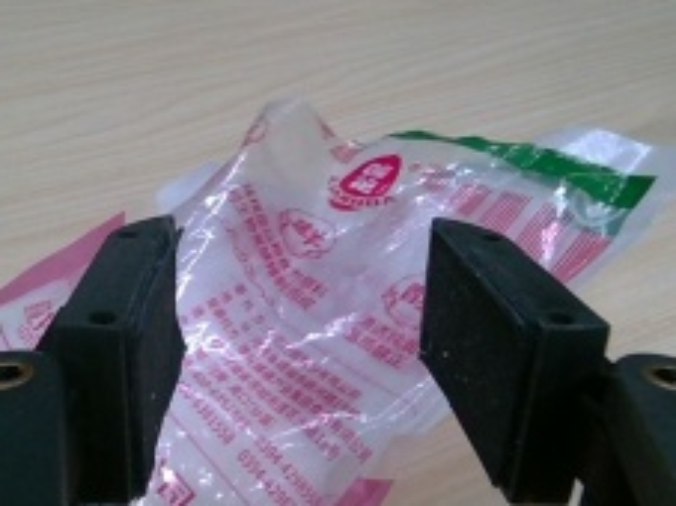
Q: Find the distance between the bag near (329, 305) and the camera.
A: 18.3 cm
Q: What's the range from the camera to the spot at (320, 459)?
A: 14.9 cm
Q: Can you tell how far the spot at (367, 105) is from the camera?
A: 35.5 cm
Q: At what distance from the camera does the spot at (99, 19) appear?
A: 40.2 cm
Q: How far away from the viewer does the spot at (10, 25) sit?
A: 38.8 cm
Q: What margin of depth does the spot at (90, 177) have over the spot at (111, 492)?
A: 20.8 cm
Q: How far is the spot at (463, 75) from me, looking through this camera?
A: 38.8 cm
